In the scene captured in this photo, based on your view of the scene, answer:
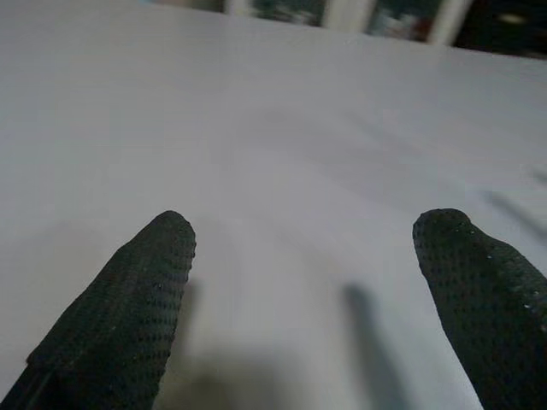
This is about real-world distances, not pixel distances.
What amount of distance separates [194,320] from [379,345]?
0.069m

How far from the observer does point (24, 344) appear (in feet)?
0.358

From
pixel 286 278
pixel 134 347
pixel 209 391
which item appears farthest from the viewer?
pixel 286 278

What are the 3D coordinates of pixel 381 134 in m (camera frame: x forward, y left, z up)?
(0.285, -0.088, 0.057)

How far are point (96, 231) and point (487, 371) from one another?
148 mm

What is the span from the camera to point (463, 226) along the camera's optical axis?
84 millimetres

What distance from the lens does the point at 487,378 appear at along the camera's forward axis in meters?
0.068

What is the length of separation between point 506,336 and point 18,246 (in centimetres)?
16.4

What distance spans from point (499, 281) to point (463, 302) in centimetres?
1.1

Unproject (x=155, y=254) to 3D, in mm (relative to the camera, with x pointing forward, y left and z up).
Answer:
(74, 26, -11)

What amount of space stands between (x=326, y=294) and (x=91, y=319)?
0.334 ft

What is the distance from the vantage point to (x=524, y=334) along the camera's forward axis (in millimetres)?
60

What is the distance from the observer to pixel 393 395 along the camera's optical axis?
0.114 metres

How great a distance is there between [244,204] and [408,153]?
0.149m

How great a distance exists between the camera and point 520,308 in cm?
6.2

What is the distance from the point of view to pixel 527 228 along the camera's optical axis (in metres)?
0.207

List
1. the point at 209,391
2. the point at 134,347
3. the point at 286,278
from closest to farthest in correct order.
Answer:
1. the point at 134,347
2. the point at 209,391
3. the point at 286,278

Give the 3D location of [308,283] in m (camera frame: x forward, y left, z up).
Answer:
(0.147, -0.014, -0.034)

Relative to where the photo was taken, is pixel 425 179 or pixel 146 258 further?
pixel 425 179

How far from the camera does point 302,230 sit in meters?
0.173

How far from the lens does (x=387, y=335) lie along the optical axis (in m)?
0.132

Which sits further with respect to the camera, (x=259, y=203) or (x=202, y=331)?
(x=259, y=203)
